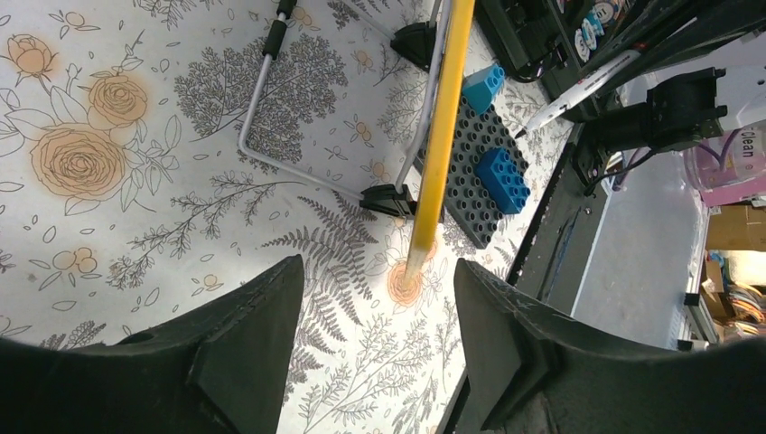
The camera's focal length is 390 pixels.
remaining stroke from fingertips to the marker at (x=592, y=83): 122 millimeters
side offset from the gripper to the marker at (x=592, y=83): 121 millimeters right
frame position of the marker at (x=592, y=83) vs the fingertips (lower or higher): higher
